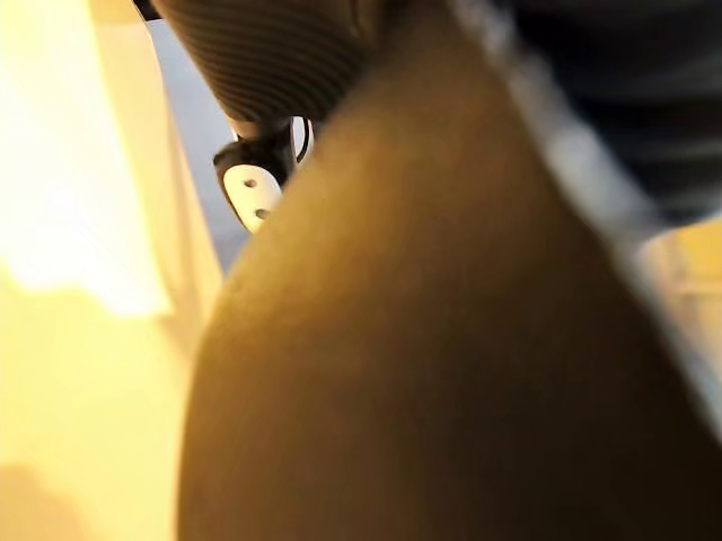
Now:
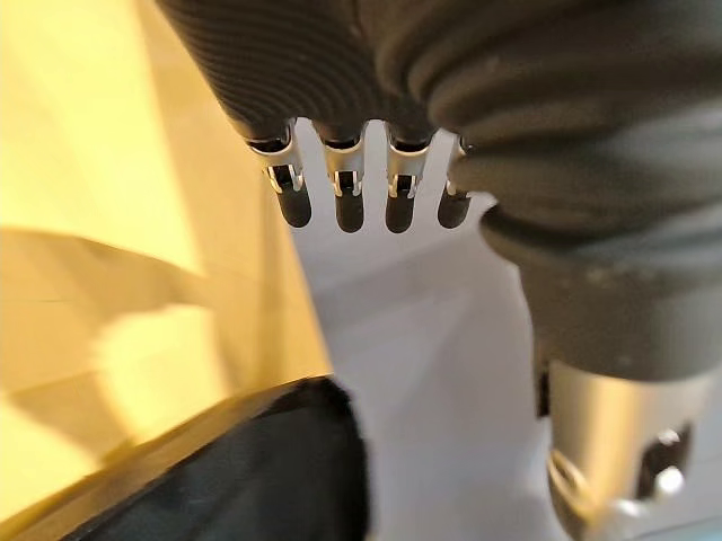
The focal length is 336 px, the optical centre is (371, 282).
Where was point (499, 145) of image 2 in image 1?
moved
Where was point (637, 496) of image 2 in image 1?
moved
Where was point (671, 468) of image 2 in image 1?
moved
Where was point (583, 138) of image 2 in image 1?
moved
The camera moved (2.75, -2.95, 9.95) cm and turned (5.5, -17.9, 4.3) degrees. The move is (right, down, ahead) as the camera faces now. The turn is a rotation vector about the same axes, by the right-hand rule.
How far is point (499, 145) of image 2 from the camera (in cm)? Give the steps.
In image 1: it moved, so can't triangulate
Depth by eye: about 5.9 cm
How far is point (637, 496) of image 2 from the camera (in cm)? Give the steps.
In image 1: it moved, so can't triangulate
Depth by eye: about 6.7 cm
